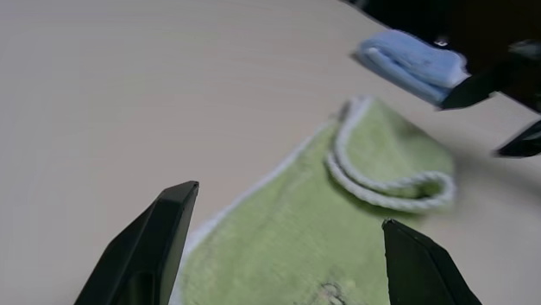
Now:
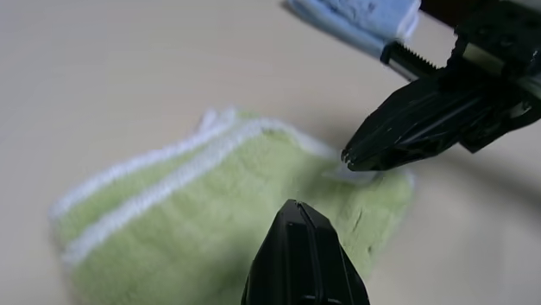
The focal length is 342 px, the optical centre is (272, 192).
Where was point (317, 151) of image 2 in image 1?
moved
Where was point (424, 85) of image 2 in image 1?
moved
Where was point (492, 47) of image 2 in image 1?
out of view
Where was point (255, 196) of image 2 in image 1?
moved
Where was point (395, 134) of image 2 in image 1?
moved
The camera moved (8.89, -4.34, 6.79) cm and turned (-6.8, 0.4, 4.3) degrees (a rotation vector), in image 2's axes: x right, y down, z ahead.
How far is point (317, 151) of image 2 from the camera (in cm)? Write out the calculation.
Match in image 1: it moved, so can't triangulate
Depth ≈ 25.0 cm
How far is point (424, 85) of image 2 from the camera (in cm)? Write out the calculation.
Match in image 1: it moved, so can't triangulate
Depth ≈ 17.5 cm
